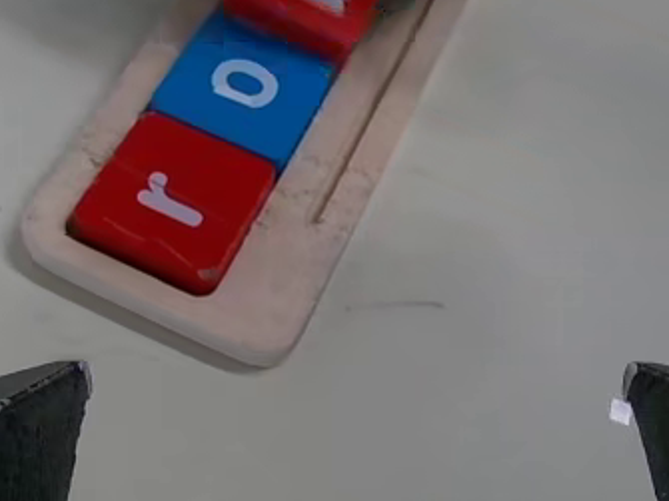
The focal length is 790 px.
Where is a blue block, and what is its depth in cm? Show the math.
Position in the image: (244, 88)
Opposite edges: (180, 56), (311, 121)
Apparent size = √((311 - 180)² + (121 - 56)²) = 146 px
Actual size ≈ 3.2 cm
Distance from the camera = focal length × actual size / apparent size = 790 × 3.2 / 146 = 17.3 cm
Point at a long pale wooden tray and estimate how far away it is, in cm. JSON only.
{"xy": [254, 318], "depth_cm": 15.2}
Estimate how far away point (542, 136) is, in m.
0.182
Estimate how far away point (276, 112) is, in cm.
16.7
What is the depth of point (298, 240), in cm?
16.1
